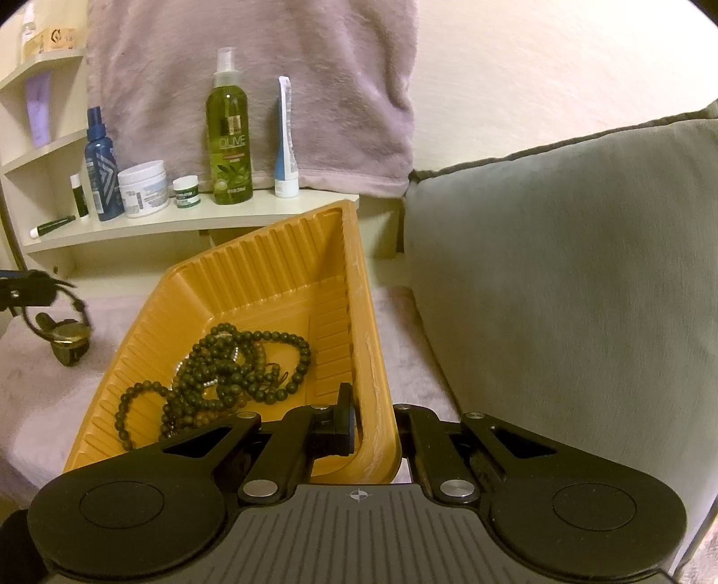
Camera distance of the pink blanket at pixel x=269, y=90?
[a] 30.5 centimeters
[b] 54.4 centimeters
[a] 30.5 centimeters

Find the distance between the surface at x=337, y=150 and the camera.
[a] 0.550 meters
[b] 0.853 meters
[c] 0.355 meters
[c] 0.355 meters

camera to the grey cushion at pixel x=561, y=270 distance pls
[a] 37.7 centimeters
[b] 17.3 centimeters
[b] 17.3 centimeters

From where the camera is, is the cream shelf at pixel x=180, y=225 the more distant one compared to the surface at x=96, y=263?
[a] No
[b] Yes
[a] No

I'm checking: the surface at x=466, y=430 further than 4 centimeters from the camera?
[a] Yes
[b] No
[a] Yes

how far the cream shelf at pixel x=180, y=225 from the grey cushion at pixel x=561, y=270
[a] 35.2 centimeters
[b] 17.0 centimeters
[a] 35.2 centimeters

